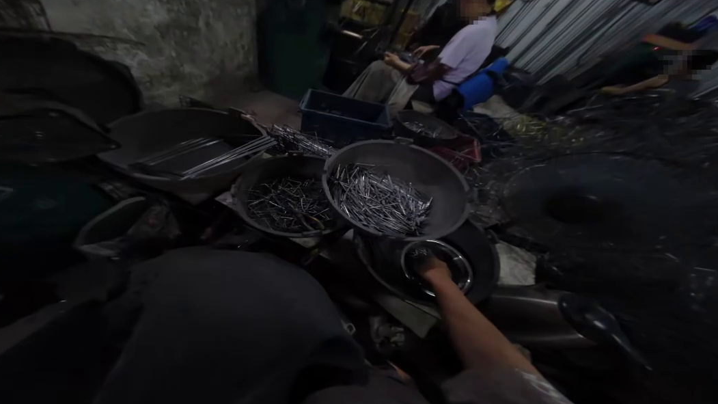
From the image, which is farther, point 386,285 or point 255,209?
point 255,209

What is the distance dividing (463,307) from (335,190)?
41.8 centimetres

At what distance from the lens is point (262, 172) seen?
2.204ft

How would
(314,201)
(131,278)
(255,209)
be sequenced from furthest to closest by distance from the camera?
1. (314,201)
2. (255,209)
3. (131,278)

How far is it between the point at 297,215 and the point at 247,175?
0.224 metres

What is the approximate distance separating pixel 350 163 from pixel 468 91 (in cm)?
109.6

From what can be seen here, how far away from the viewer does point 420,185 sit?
72.2 centimetres

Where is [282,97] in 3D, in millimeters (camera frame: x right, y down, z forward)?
(-639, -1134, 1631)

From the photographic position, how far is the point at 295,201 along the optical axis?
663mm

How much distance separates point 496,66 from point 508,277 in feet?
4.800

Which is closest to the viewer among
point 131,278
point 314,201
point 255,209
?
point 131,278

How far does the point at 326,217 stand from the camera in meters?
0.655

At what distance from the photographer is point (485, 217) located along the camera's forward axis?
1338 mm

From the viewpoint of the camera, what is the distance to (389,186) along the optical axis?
67.9 cm

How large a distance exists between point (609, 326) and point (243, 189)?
2.822ft

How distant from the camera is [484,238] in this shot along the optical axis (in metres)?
0.699

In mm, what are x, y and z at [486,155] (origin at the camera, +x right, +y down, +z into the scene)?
(814, -415, 1595)

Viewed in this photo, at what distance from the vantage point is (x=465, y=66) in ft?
4.211

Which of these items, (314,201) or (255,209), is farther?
(314,201)

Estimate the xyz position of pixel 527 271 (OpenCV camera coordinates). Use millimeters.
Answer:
(520, 297, 804)

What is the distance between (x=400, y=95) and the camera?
1.435 metres

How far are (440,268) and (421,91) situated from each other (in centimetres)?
146.4
